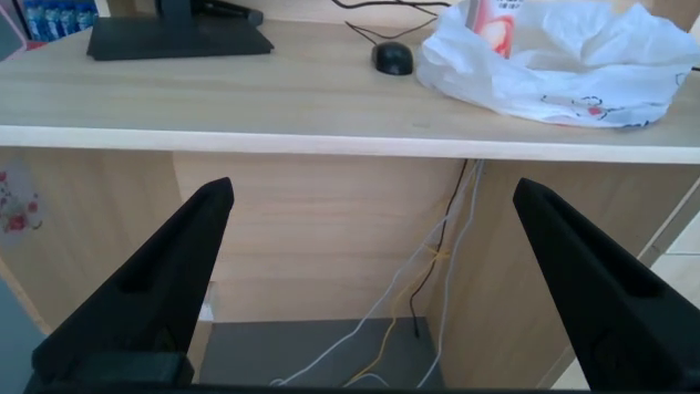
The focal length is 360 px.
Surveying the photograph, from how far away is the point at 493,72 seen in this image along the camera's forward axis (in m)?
0.349

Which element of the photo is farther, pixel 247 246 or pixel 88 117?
pixel 247 246

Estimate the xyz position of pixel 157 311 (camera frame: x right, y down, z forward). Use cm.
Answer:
(-4.1, 2.4, 7.6)

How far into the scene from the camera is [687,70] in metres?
0.423

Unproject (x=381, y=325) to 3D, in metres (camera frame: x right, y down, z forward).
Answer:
(0.105, 0.435, 1.208)

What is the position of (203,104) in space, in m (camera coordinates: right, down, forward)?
(-0.151, -0.094, 0.371)

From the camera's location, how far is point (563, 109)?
37.8 cm

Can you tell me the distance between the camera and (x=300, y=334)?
3.865 ft

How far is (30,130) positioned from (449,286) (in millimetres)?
998

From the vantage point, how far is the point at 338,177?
0.898 meters

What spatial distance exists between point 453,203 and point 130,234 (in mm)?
736

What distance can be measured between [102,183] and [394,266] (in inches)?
31.11

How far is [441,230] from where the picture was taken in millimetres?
1010

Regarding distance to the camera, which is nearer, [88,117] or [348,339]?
[88,117]

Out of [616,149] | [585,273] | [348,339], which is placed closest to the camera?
[585,273]

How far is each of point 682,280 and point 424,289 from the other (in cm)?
69.5

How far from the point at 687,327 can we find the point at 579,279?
2.3cm

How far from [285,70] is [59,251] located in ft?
1.312

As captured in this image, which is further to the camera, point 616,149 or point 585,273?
point 616,149

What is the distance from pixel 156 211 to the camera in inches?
29.55

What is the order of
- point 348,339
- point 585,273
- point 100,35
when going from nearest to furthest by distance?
point 585,273, point 100,35, point 348,339

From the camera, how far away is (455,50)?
1.197 ft

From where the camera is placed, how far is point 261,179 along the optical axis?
881 mm
